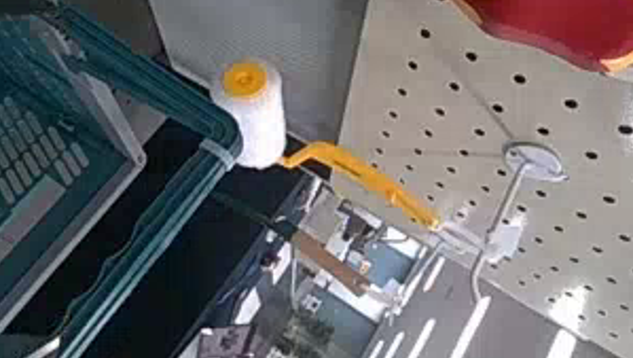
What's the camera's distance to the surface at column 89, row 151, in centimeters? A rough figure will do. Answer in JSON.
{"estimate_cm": 35}

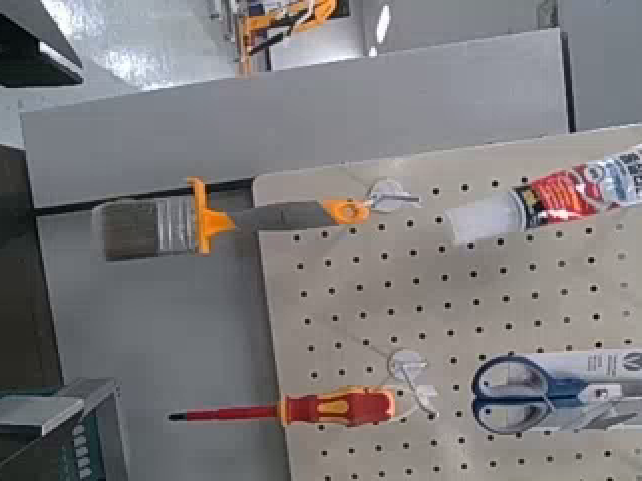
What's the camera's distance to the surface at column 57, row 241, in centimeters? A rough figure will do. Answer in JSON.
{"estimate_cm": 48}

